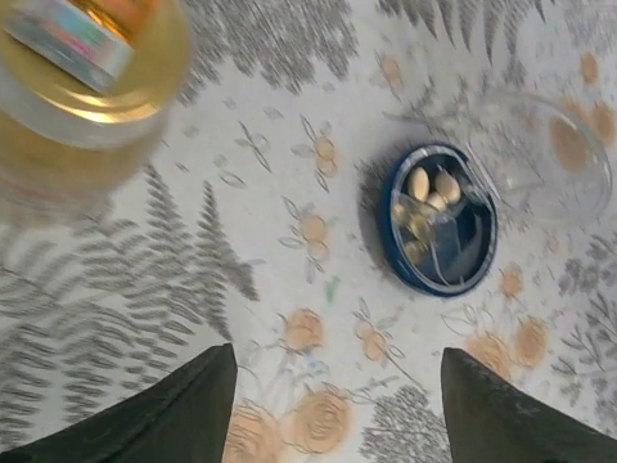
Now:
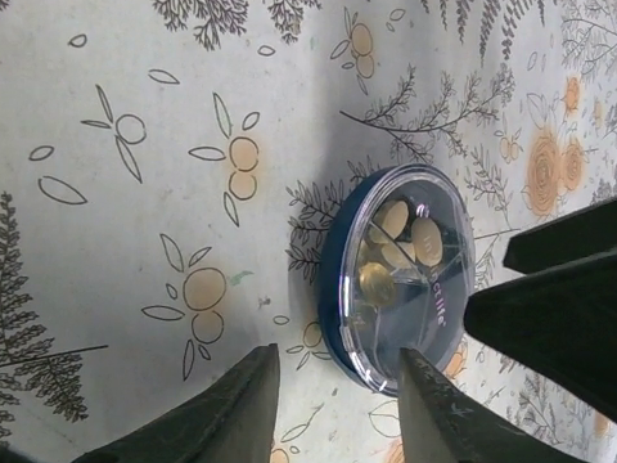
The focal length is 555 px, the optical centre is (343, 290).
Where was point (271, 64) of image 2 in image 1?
[333, 94]
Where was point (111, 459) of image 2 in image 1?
on the gripper
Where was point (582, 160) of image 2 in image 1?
[614, 118]
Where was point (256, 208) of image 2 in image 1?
[336, 180]
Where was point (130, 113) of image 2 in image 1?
[259, 135]
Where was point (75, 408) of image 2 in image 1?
[252, 294]
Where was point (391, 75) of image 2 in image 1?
[416, 85]
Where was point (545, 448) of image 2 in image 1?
on the gripper
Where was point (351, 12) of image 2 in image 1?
[380, 53]
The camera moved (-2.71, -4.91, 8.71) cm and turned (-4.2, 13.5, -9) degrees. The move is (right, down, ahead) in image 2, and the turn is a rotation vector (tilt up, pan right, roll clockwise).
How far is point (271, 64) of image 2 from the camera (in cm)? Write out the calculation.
Match in image 1: (333, 94)
Lens distortion: small
Corrected for the turn = (333, 94) rotated by (4.2, -13.5, 9) degrees = (234, 31)
Parallax in x = 234 - 271 = -37 px
Pixels from centre = 234 - 343 = -109 px
Depth = (focal length * move right - pixels from centre * move ahead) / parallax = (555 * (-2.71) - (-109) * 8.71) / (-37) = (-1504.05 - (-949.39)) / (-37) = -554.66 / (-37) = 15.0 cm
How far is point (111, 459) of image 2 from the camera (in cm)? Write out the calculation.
Match in image 1: it moves with the camera, so can't triangulate
Estimated depth ≈ 7.3 cm
